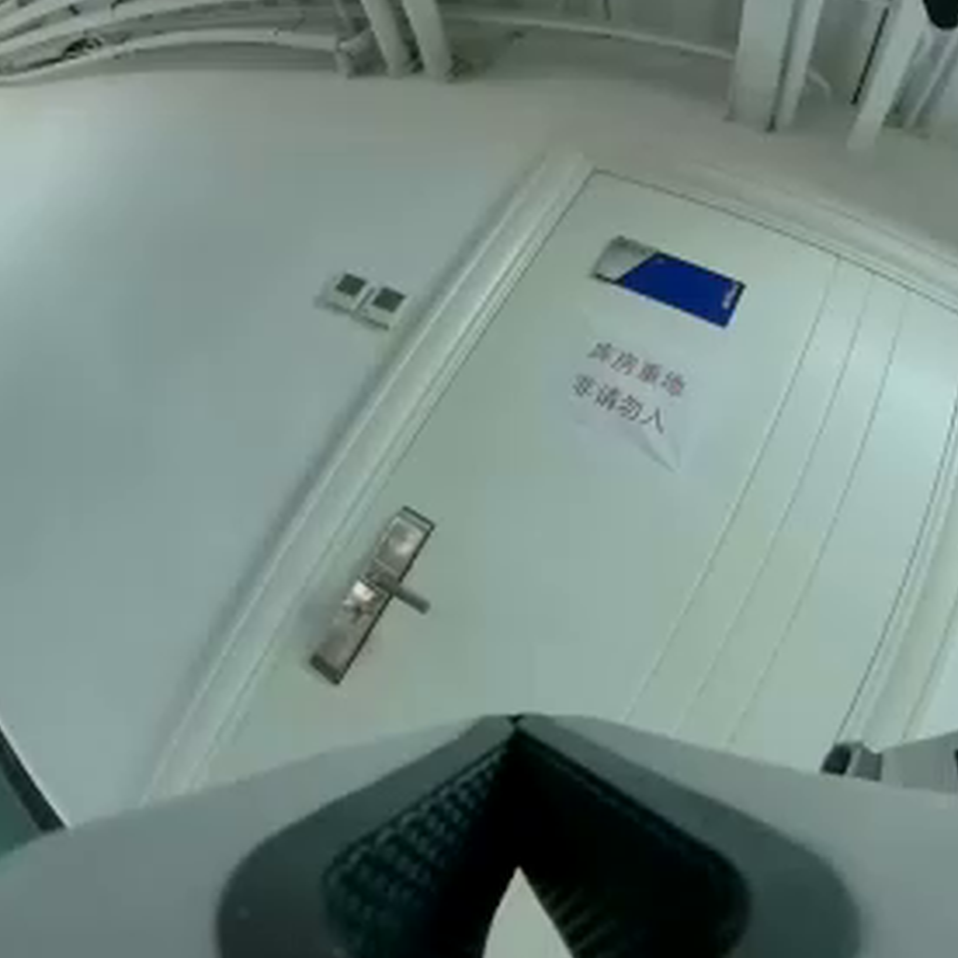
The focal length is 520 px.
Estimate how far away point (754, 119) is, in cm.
104.6
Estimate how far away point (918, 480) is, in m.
0.787
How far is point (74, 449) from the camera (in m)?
1.133
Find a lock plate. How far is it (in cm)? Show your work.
Location: (387, 598)
Edges: (335, 681), (432, 521)
Size in the image = √((432 - 335)² + (681 - 521)²) = 187 px
Actual size ≈ 33.3 cm
Distance = focal length × actual size / size in the image = 520 × 33.3 / 187 = 92.6 cm
